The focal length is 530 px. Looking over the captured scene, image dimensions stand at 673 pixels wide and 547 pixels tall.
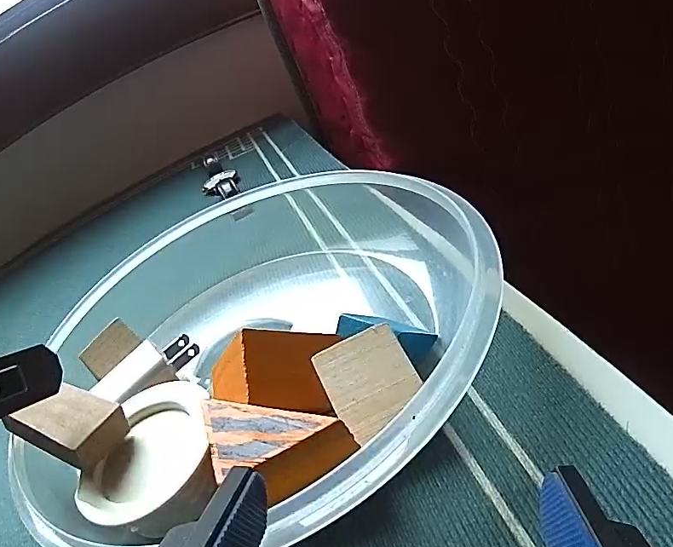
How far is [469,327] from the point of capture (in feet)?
0.519

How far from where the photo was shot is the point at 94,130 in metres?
0.546

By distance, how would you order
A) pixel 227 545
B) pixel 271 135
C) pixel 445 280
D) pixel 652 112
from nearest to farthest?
pixel 227 545
pixel 445 280
pixel 652 112
pixel 271 135

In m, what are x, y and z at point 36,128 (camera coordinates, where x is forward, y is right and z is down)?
(0.521, -0.349, -0.175)

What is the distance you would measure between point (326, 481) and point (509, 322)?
0.112 m

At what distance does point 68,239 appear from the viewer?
1.709 feet

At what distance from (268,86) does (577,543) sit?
0.585 meters

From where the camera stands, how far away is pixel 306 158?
1.429 ft

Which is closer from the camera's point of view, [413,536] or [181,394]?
[413,536]

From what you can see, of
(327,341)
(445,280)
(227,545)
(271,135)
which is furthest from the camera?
(271,135)

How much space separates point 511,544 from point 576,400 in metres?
0.058

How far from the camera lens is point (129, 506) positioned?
157 millimetres

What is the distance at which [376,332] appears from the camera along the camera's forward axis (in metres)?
0.184

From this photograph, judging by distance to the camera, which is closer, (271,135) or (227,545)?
(227,545)

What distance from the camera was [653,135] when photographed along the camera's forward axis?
0.391 metres

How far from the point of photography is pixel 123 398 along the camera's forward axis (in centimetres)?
20.9

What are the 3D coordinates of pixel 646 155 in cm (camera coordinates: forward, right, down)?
(39.8, 26.7, -11.2)

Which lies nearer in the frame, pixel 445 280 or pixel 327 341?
pixel 327 341

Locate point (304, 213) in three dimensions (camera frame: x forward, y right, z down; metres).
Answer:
(0.318, -0.020, -0.036)

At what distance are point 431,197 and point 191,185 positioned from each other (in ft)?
1.051

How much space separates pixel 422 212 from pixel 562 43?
0.704ft

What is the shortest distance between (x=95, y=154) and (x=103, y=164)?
0.049ft

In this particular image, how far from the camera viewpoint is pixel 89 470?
0.180 m
